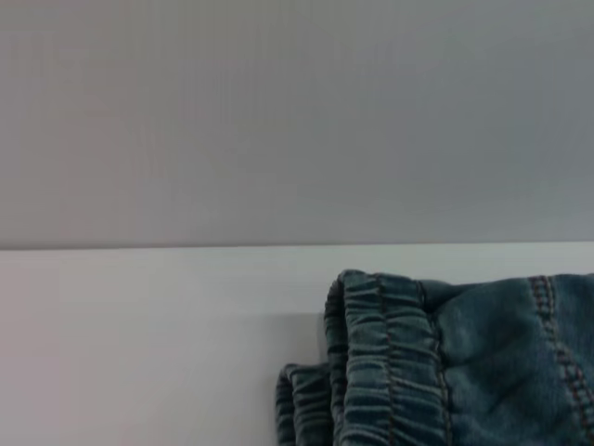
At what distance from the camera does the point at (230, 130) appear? approx. 34.2 cm
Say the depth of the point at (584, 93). approx. 33.7 cm
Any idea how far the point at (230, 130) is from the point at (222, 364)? approx. 13.8 cm
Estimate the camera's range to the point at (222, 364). approx. 31.8 cm
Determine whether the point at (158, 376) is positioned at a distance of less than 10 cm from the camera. no
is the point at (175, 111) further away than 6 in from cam yes
